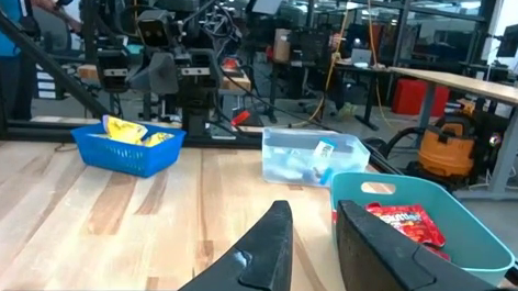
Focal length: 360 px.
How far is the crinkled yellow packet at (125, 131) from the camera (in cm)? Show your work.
True size ≈ 6.7 cm
Opposite edges: (103, 125), (143, 137)
Apparent size = sqrt((143 - 103)^2 + (137 - 125)^2) = 42 px
Distance = focal length * true size / apparent size = 360 * 6.7 / 42 = 57.4 cm
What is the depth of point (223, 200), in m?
0.529
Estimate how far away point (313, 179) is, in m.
0.611
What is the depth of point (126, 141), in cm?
58.3
